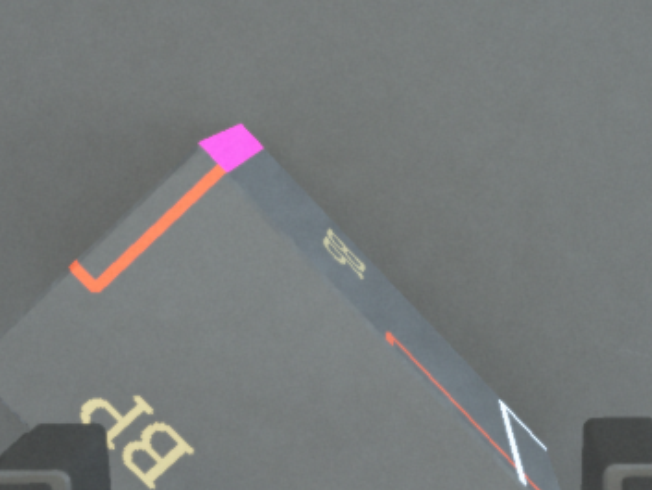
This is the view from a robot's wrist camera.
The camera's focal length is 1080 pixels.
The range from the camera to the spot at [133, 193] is 21.2 centimetres.
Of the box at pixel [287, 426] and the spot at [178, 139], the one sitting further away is the spot at [178, 139].
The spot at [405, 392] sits 16.9 centimetres from the camera.
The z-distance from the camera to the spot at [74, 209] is 21.3 centimetres.
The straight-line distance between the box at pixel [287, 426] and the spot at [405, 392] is 1.9 centimetres.
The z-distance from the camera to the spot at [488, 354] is 21.2 centimetres.
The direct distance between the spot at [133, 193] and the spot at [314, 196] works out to 3.5 centimetres.
